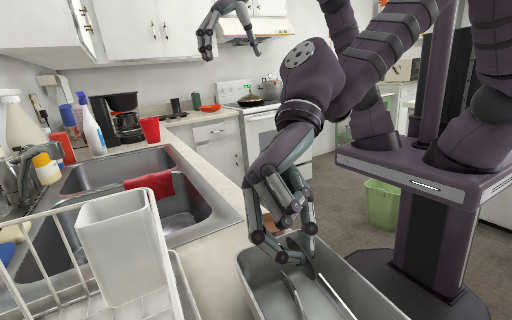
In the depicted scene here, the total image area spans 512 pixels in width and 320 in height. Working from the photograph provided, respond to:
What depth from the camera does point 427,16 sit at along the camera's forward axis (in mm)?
350

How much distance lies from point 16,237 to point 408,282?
1378 millimetres

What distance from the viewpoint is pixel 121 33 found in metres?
1.79

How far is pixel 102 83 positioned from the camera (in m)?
2.09

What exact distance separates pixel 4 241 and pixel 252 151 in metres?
1.82

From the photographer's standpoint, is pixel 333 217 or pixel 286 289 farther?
pixel 333 217

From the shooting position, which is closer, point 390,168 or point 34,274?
point 34,274

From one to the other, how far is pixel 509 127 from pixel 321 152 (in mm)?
3032

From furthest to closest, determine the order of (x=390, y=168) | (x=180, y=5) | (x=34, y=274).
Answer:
(x=180, y=5) → (x=390, y=168) → (x=34, y=274)

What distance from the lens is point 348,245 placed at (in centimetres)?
171.9

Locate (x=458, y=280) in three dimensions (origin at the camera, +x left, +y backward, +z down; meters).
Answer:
(-0.806, -0.964, 0.479)

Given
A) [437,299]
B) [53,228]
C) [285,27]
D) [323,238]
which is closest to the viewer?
[53,228]

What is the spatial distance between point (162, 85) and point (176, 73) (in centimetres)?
18.0

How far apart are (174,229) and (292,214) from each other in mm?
617

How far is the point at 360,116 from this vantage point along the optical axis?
87.8 cm

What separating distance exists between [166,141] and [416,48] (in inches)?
179.12

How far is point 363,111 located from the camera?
0.88 m

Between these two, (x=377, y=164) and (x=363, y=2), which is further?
(x=363, y=2)

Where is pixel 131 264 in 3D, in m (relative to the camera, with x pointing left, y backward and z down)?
(0.149, -0.290, 0.125)

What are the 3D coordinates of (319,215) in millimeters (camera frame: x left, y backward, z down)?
(-551, -2102, 481)

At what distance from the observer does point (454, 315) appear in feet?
3.07

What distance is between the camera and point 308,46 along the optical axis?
329mm

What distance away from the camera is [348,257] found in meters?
1.27
